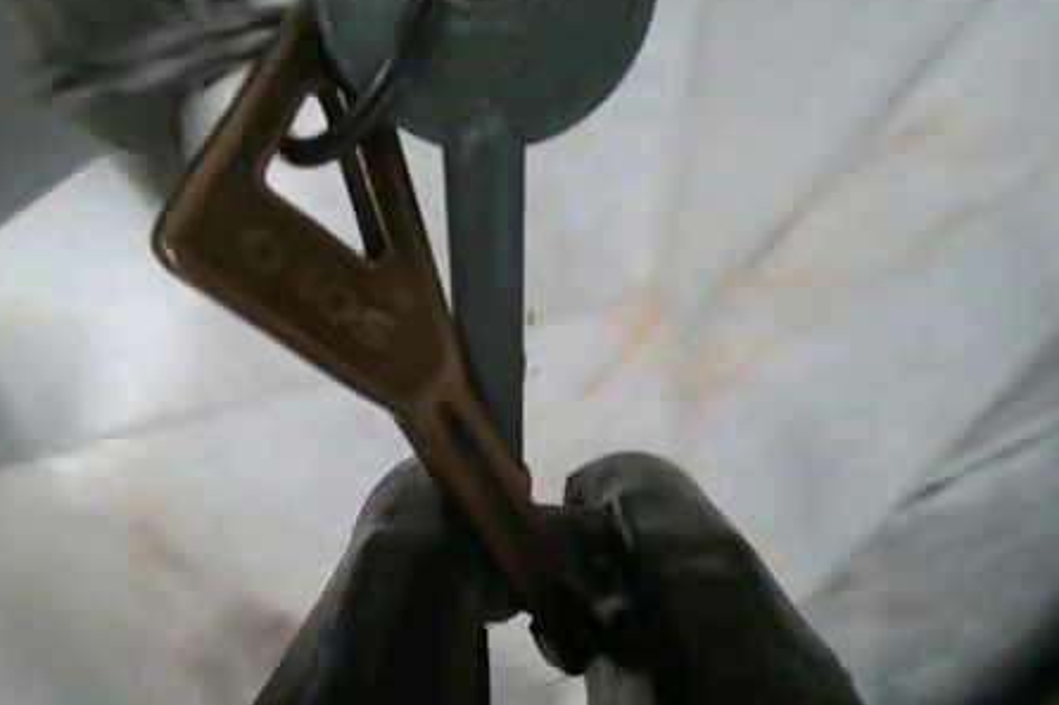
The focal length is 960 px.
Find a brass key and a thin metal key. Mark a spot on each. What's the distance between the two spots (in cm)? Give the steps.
Brass key: pixel (371, 319), depth ≈ 7.6 cm
Thin metal key: pixel (530, 53), depth ≈ 8.4 cm
Gap across the image ≈ 2.8 cm
Depth gap = 8.4 − 7.6 = 0.8 cm
Total distance = √(gap across the image² + depth gap²) = √(2.8² + 0.8²) = 2.9 cm
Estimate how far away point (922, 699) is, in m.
0.92
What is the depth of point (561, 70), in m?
0.09
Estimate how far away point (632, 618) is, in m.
0.07
